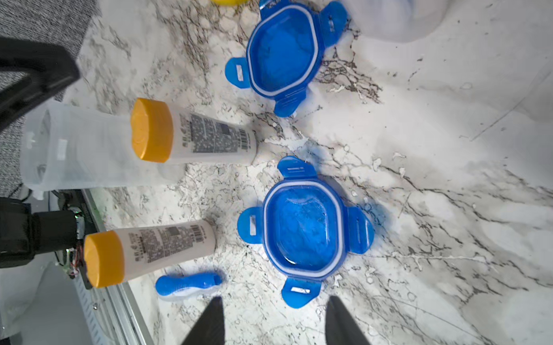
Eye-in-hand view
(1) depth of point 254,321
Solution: 26.7 cm
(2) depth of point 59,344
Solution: 50.7 cm
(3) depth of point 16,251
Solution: 37.7 cm
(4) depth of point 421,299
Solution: 19.0 cm
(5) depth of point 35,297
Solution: 58.6 cm
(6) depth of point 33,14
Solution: 49.2 cm
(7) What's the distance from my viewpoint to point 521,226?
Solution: 16.3 cm
